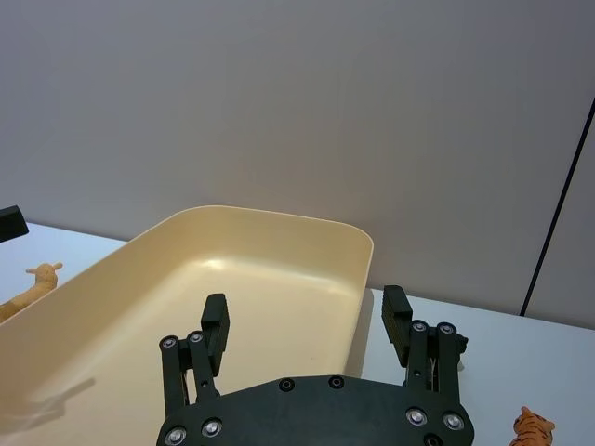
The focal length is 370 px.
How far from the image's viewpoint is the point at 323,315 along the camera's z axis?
0.419m

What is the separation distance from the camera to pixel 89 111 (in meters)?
0.490

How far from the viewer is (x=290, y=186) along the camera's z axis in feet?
1.481

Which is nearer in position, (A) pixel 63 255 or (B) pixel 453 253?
(B) pixel 453 253

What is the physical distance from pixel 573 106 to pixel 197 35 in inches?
15.36

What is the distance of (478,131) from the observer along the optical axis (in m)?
0.370

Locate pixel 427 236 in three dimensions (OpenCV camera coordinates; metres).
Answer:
(0.149, 0.016, 0.425)

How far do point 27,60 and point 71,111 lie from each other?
3.23 inches

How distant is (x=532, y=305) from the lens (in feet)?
1.375

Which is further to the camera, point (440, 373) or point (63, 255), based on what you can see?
point (63, 255)

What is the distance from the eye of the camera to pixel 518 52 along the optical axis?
329 mm

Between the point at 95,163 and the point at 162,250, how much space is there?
0.645 feet

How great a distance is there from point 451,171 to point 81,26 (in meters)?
0.471

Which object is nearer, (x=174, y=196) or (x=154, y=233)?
(x=154, y=233)

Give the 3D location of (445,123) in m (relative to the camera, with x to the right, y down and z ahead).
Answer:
(0.151, -0.103, 0.375)

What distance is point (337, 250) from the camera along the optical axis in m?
0.442

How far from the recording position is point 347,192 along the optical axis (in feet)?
1.422

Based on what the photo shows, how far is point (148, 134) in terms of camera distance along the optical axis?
47.9cm

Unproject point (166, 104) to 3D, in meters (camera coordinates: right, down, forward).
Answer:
(-0.165, -0.148, 0.454)

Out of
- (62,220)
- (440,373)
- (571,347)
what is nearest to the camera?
(440,373)

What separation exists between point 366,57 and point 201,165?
242 millimetres

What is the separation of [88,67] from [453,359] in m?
0.526

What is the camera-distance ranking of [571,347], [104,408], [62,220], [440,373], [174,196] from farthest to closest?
[62,220] > [174,196] > [571,347] > [104,408] > [440,373]
